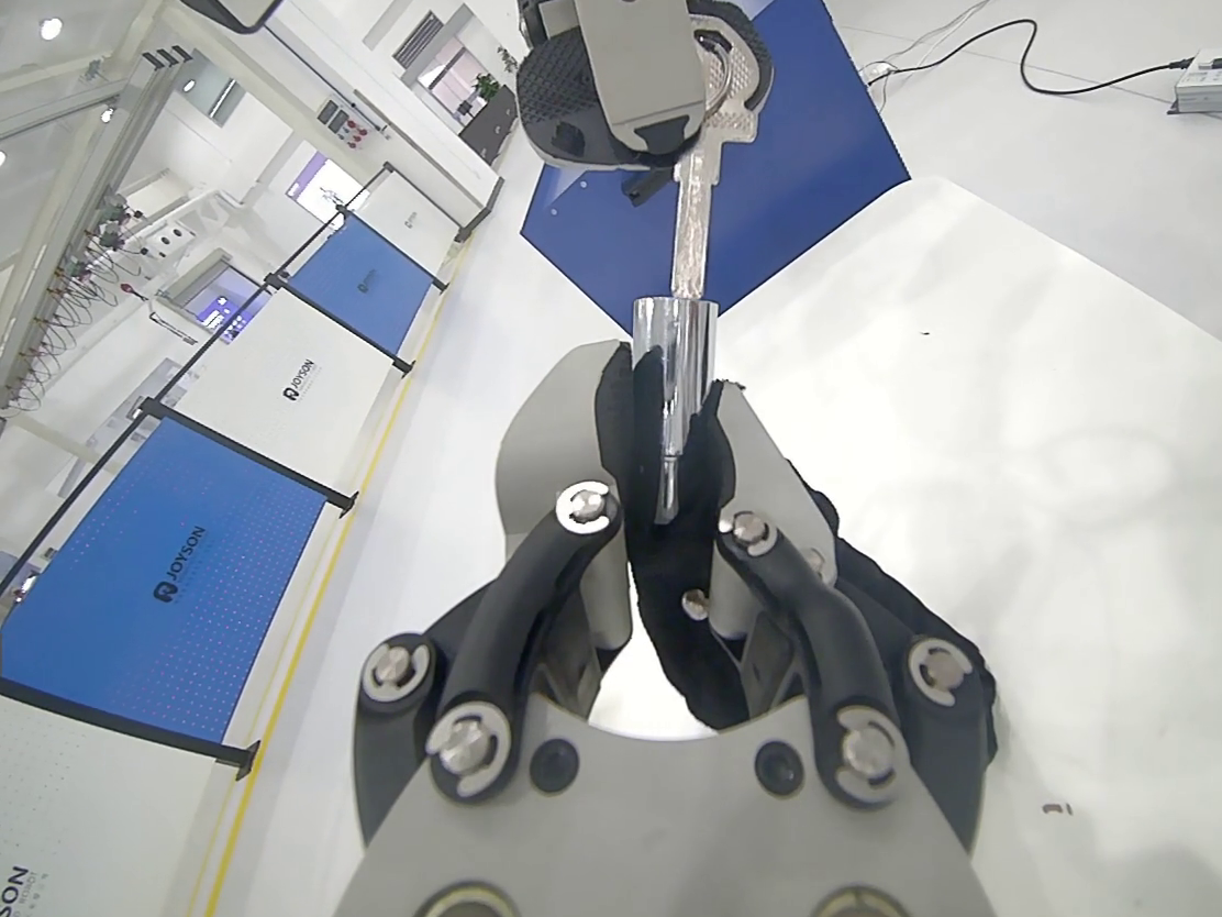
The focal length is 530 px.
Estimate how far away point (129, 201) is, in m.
4.813
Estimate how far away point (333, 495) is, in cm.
319.3
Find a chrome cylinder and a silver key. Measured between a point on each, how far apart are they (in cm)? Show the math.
Chrome cylinder: pixel (676, 328), depth ~ 11.2 cm
Silver key: pixel (730, 66), depth ~ 12.3 cm
Offset across the image ~ 6.5 cm
Depth offset = 12.3 - 11.2 = 1.1 cm
Total distance = sqrt(offset across the image**2 + depth offset**2) = sqrt(6.5**2 + 1.1**2) = 6.6 cm
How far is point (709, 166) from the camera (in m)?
0.124
